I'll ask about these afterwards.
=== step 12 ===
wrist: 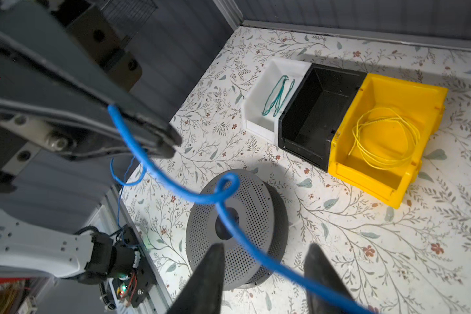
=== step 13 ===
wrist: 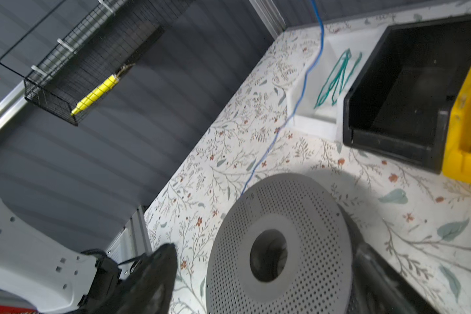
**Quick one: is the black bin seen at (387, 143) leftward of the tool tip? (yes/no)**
No.

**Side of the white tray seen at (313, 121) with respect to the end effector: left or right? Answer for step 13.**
right

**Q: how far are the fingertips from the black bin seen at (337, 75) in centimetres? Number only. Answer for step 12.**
41.2

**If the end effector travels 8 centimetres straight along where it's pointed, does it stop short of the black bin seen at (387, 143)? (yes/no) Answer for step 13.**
Yes.

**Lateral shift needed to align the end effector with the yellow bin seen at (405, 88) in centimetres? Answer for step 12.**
right: 23.5

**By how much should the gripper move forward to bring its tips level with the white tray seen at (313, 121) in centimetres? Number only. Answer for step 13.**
27.8

